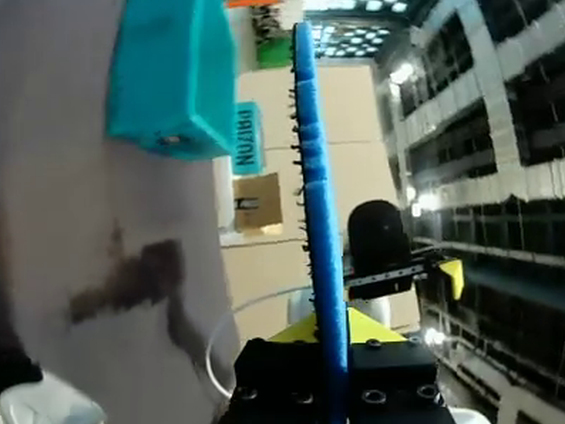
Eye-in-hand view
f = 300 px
Straight-line distance, the insole located at (316, 189) to the spot at (439, 157), in feet? Digits only.
=> 24.3
What's the z-distance of the spot at (517, 140) from the camera, in feet? Digits only.
=> 13.0
I want to know how far the spot at (439, 157) is from the camera. Use feet. Digits only.
=> 20.9
Distance from the spot at (518, 71) to the spot at (362, 245), in feet? Digits only.
=> 18.6
Need the closer of the spot at (262, 27) and the insole located at (316, 189) to the camera.
=> insole located at (316, 189)
how about the spot at (518, 71), is it farther than 5 feet from the camera
(Y/N)
=> Y
